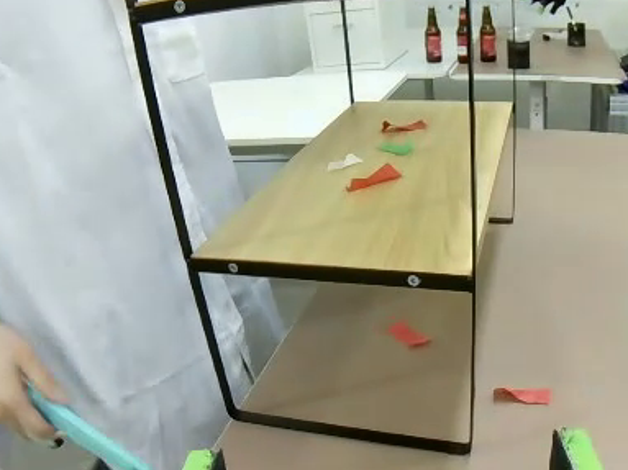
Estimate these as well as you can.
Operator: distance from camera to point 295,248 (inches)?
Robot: 16.3 in
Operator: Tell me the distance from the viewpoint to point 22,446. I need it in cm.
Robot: 109.2 cm
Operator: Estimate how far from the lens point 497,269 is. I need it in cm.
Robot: 65.3 cm
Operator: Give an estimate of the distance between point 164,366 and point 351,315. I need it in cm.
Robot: 22.5 cm
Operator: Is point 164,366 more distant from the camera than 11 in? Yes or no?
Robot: Yes
